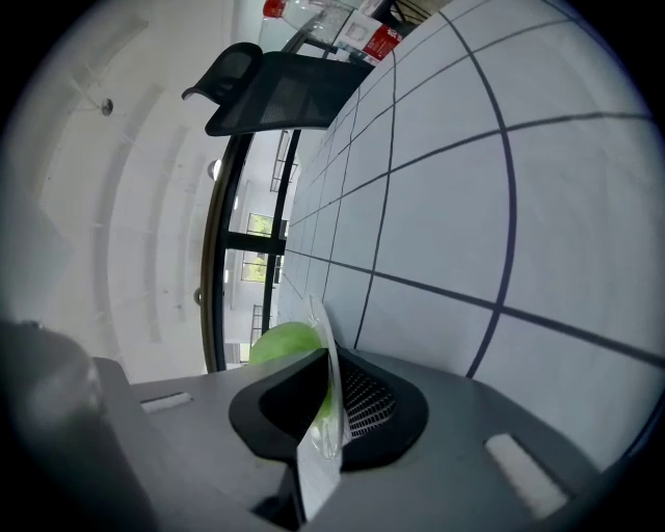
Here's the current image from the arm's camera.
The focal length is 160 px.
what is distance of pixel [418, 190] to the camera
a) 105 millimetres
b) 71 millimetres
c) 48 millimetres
b
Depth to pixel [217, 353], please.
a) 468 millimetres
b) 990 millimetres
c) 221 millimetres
a
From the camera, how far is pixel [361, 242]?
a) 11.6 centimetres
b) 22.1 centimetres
a
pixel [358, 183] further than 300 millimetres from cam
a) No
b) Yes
a
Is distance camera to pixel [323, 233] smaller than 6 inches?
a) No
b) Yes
a
